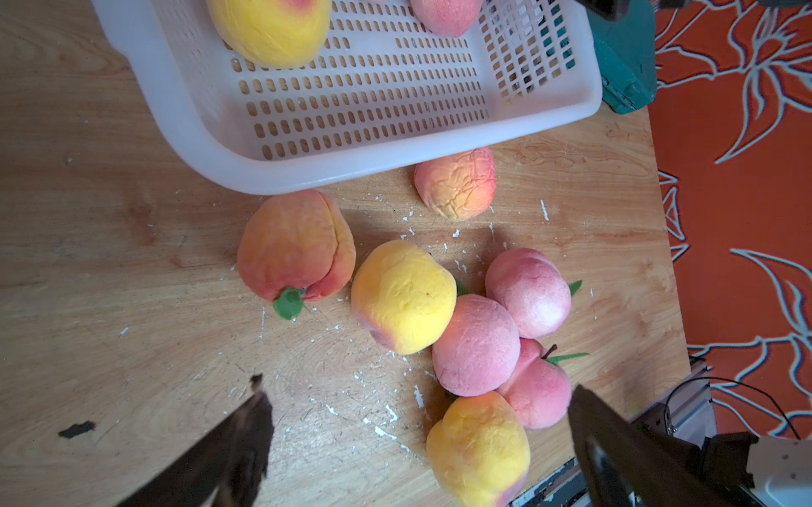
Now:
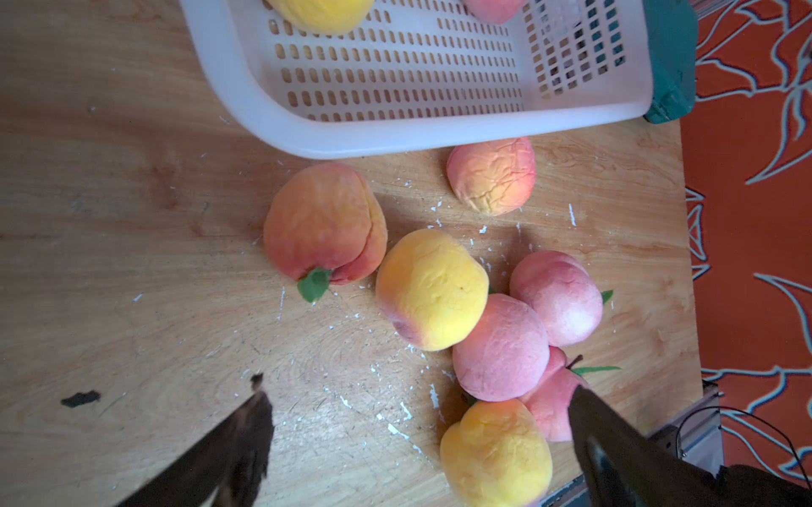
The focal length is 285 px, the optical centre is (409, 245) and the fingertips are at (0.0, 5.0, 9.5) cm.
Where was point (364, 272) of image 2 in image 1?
[335, 287]
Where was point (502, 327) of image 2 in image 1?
[472, 326]
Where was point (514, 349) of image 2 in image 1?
[484, 345]
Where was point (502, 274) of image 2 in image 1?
[478, 274]
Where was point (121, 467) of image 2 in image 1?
[119, 489]
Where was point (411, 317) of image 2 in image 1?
[382, 324]
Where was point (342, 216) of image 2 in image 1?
[307, 239]
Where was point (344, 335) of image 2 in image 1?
[326, 347]
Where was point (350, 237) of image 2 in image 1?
[316, 258]
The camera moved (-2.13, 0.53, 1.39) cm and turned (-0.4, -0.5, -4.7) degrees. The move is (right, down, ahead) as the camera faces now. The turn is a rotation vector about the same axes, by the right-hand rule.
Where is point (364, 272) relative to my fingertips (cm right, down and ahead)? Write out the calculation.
In image 1: (335, 287)
Lens distortion: small
Without the rotation = (335, 287) rotated by (0.4, 0.5, 4.7) degrees = (335, 279)
Disparity in x = 335 − 364 = -29 px
Pixels from centre = 335 − 409 = -74 px
Depth = (focal length × move right − pixels from centre × move ahead) ÷ disparity = (285 × (-2.13) − (-74) × 1.39) ÷ (-29) = (-607.05 − (-102.86)) ÷ (-29) = -504.19 ÷ (-29) = 17.4 cm
Right of the camera ≈ -2.8 cm
Down from the camera ≈ 1.5 cm
Offset = (right, down, depth) − fingertips = (-2.8, 1.5, 17.4) − (0.0, 5.0, 9.5) = (-2.8, -3.5, 7.9) cm
Between the fingers? no
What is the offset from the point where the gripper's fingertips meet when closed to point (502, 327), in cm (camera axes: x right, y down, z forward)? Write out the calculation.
In image 1: (472, 326)
Lens distortion: small
Without the rotation = (472, 326) rotated by (0.4, 0.5, 4.7) degrees = (468, 329)
Disparity in x = 468 − 502 = -34 px
Pixels from centre = 468 − 409 = 59 px
Depth = (focal length × move right − pixels from centre × move ahead) ÷ disparity = (285 × (-2.13) − 59 × 1.39) ÷ (-34) = (-607.05 − 82.01) ÷ (-34) = -689.06 ÷ (-34) = 20.3 cm
Right of the camera ≈ 6.6 cm
Down from the camera ≈ 5.5 cm
Offset = (right, down, depth) − fingertips = (6.6, 5.5, 20.3) − (0.0, 5.0, 9.5) = (6.6, 0.5, 10.8) cm
Between the fingers? no
